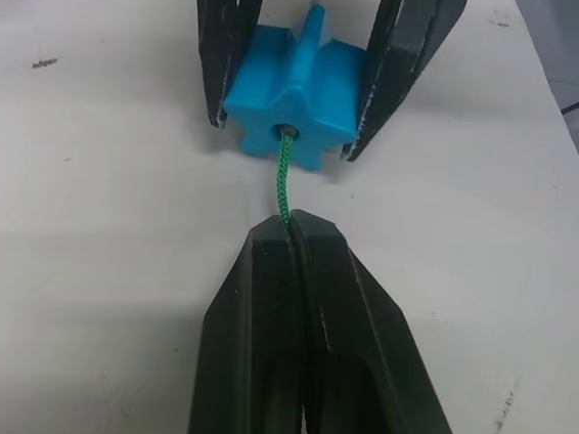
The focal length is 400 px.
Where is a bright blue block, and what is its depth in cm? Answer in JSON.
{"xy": [298, 88], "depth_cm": 8.7}
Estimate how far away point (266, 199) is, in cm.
10.8
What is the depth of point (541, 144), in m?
0.122
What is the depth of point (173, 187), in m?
0.107
